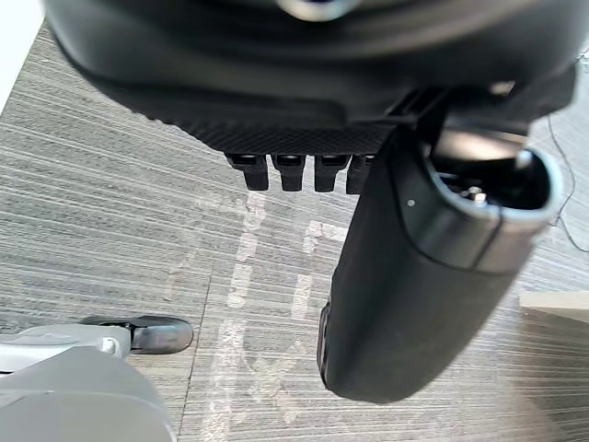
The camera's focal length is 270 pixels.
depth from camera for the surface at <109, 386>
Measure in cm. approximately 17.2 centimeters
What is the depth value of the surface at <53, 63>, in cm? approximately 52.0 centimeters
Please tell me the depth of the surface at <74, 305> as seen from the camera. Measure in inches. approximately 19.0 inches
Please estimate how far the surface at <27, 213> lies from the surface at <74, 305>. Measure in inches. approximately 7.1 inches
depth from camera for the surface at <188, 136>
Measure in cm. approximately 61.3 centimeters
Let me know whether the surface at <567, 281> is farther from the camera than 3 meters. no
